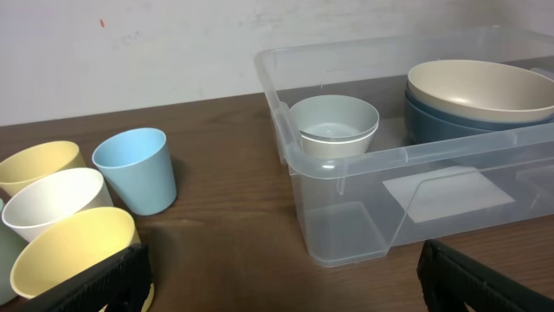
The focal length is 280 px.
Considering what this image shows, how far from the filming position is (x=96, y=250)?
243mm

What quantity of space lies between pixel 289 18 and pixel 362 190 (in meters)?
0.44

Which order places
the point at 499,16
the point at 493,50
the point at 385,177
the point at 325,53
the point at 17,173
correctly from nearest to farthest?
the point at 385,177 → the point at 17,173 → the point at 325,53 → the point at 493,50 → the point at 499,16

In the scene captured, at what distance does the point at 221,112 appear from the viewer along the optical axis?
0.55 metres

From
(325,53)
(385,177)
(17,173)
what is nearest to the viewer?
(385,177)

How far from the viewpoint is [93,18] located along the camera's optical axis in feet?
1.58

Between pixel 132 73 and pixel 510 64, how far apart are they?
2.092 ft

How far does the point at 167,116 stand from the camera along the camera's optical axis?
1.798 ft

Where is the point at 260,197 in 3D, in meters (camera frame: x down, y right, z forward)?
(0.050, -0.022, 0.352)

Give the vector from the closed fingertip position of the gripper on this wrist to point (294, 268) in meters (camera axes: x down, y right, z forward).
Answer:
(0.074, 0.016, 0.175)

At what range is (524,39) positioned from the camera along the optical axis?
38.1cm

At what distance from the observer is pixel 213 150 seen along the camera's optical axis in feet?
1.45

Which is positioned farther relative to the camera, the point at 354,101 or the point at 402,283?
the point at 354,101

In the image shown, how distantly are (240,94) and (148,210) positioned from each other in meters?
0.34

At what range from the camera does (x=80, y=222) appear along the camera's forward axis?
23.0cm

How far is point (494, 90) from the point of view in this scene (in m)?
0.39

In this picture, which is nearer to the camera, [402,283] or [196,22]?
[402,283]

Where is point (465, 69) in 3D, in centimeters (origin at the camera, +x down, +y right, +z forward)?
(-12.8, 27.4, 40.9)

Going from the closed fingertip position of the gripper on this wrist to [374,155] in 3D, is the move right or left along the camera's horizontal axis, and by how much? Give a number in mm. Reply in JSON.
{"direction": "right", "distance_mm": 64}

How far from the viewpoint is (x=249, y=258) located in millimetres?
282

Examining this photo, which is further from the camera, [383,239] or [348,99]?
[348,99]

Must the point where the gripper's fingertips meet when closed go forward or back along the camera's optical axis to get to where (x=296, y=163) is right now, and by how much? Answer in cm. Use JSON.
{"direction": "forward", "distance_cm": 9.1}

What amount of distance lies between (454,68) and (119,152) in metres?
0.47

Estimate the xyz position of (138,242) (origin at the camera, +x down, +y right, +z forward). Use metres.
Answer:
(0.065, -0.107, 0.212)

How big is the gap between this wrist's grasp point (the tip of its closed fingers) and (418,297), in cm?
4.5

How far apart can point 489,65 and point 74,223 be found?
0.53 metres

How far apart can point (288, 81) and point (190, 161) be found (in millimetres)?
187
